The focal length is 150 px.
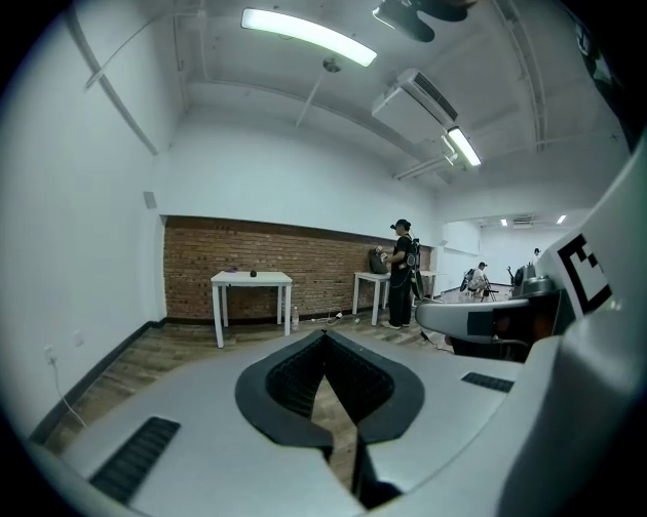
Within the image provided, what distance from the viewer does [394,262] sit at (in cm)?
212.4

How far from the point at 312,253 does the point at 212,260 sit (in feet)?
4.661

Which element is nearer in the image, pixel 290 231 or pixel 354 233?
pixel 290 231

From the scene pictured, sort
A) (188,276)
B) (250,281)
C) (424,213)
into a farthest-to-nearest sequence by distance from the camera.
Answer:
(424,213) > (188,276) > (250,281)

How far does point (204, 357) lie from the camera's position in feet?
3.745

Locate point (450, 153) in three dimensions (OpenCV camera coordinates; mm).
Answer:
(2130, -1754, 1860)

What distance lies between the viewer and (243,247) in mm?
1943

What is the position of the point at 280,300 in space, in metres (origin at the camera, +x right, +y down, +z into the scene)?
(-0.601, 0.591, 2.116)

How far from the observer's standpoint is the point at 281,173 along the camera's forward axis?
1.976 metres

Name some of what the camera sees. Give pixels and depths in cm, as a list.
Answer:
- white table (251, 280): 148.6 cm
- brick wall (190, 271): 164.6 cm

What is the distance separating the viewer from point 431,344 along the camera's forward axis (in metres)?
1.633

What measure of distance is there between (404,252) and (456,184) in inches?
123.32

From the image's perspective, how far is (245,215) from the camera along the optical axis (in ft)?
5.941

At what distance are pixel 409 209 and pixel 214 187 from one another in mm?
3676

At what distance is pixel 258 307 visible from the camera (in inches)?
80.47

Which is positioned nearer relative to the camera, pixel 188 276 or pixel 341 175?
pixel 188 276

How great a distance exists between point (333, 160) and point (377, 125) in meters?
0.969

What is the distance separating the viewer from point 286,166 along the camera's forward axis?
78.45 inches
